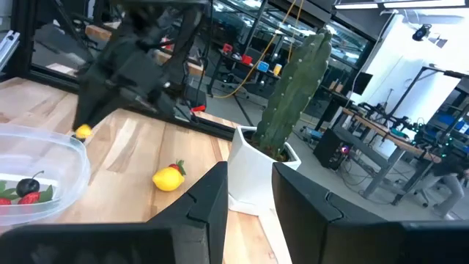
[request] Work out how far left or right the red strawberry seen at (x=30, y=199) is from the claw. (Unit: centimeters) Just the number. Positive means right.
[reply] -25.9
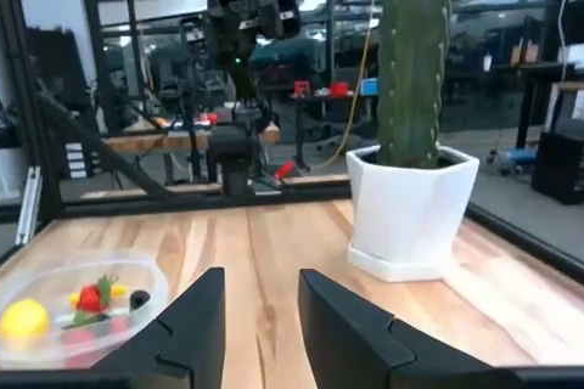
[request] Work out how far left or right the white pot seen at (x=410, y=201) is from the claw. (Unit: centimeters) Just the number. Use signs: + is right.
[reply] 18.0
